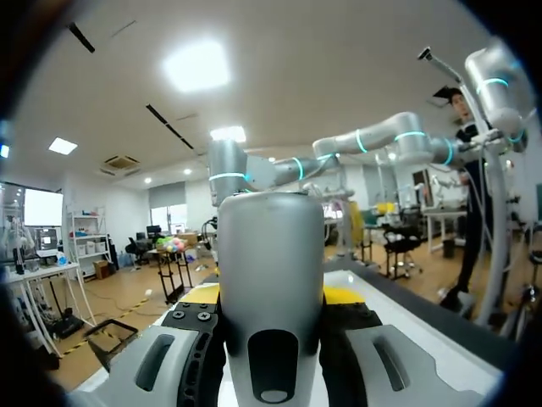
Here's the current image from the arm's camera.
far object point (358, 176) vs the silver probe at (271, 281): point (358, 176)
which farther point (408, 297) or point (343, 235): point (343, 235)
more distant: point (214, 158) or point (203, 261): point (203, 261)
